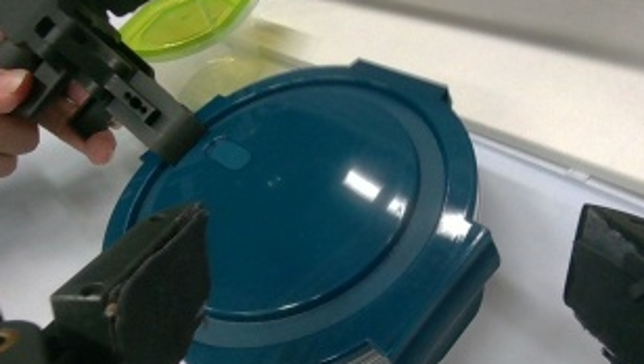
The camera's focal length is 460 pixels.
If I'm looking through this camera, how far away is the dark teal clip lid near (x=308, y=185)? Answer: around 17.7 cm
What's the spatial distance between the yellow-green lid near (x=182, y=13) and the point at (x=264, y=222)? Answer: around 25.4 cm
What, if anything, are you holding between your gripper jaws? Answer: Your gripper jaws are open and not gripping anything.
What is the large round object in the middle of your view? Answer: It is a container with a dark teal clip-on lid.
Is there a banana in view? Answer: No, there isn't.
